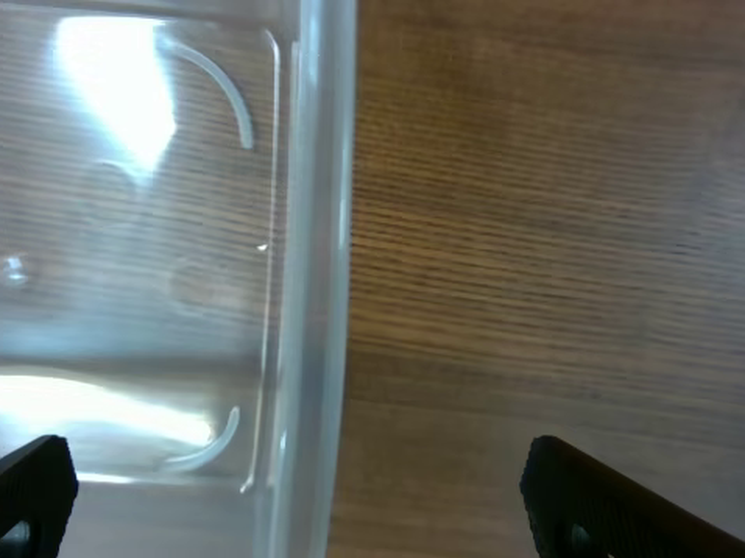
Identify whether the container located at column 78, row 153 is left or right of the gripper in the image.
Left.
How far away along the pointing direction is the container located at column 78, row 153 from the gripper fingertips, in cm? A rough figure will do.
About 9 cm.
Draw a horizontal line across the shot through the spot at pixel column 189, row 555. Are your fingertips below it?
No.
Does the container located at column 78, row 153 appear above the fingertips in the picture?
Yes.
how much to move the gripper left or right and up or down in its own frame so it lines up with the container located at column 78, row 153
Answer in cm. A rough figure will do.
7 cm to the left; 4 cm up.
